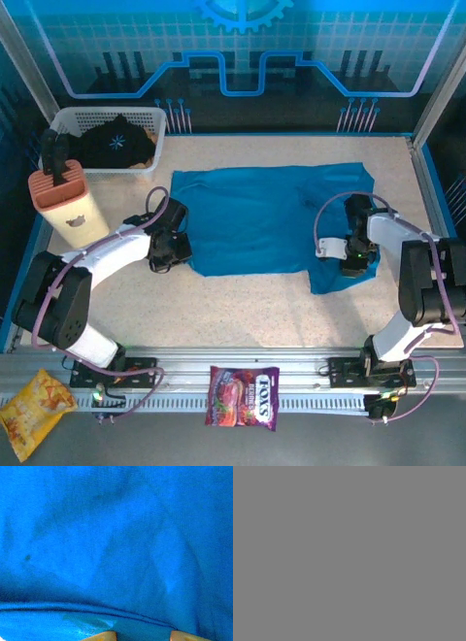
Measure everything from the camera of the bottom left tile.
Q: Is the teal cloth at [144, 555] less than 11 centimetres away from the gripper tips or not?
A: yes
